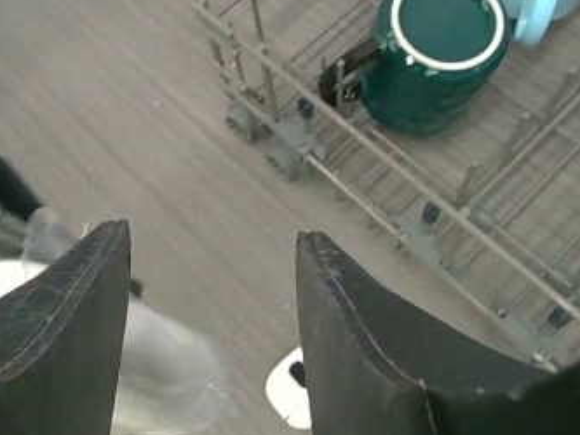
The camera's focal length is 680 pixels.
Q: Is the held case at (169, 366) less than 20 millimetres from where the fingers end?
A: no
